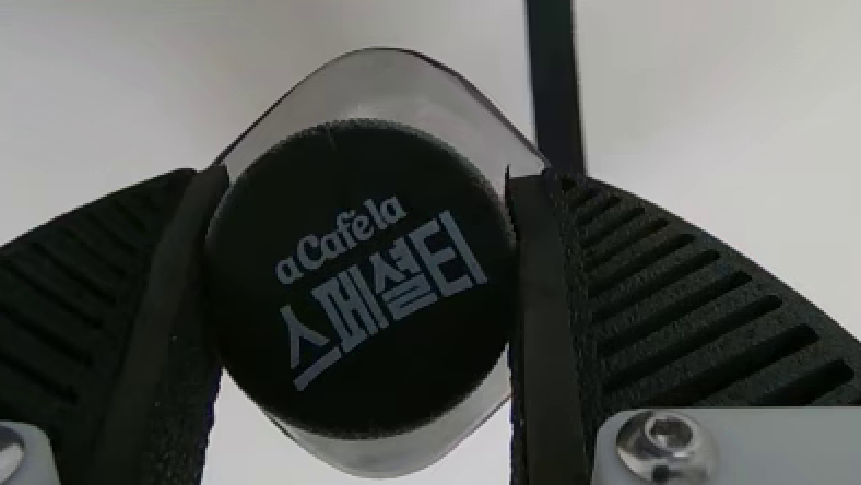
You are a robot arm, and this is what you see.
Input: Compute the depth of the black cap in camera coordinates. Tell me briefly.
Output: The z-distance from the camera to the black cap is 9.7 centimetres.
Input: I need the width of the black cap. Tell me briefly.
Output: The black cap is approximately 3.5 centimetres in width.
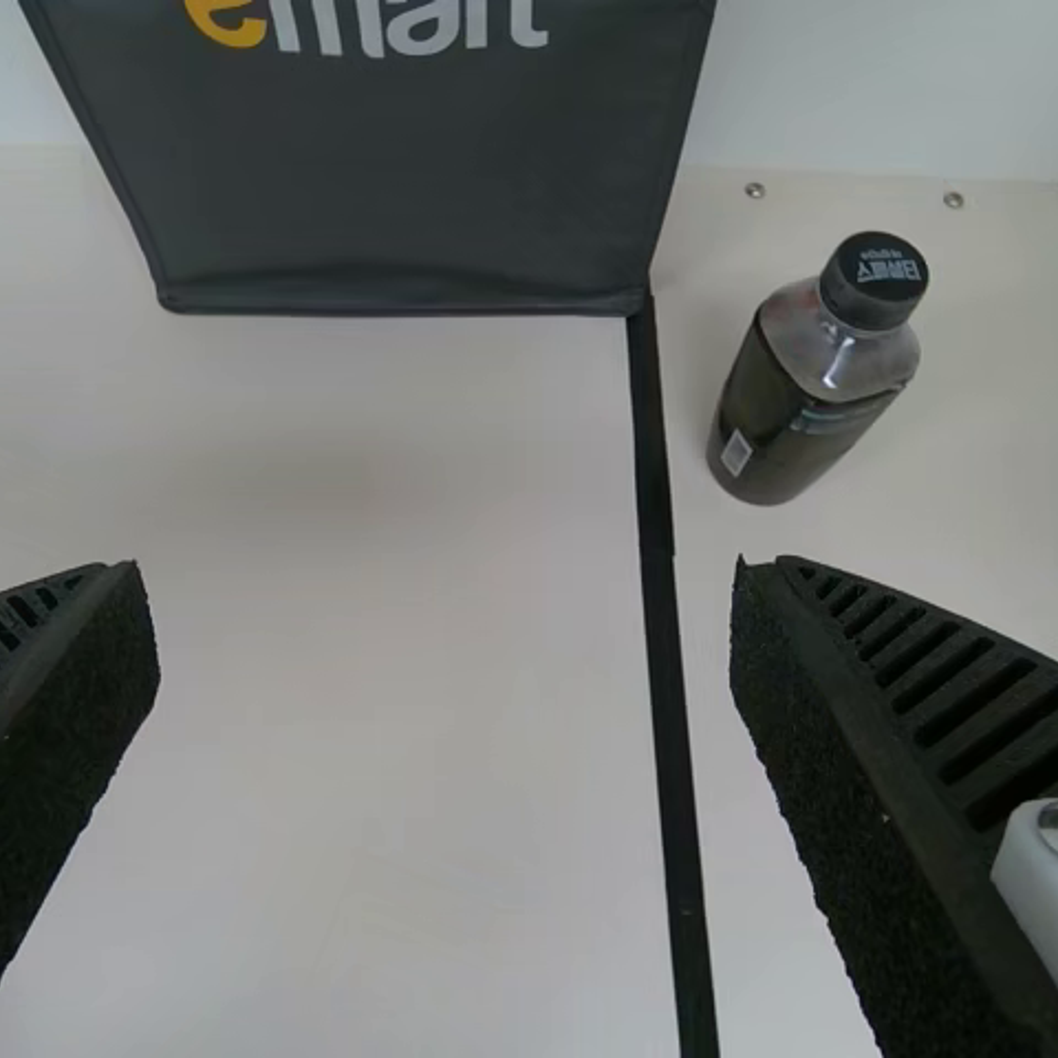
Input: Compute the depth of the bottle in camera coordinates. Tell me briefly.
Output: The z-distance from the camera to the bottle is 37.3 centimetres.
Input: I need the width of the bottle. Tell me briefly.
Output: The bottle is approximately 7.2 centimetres in width.
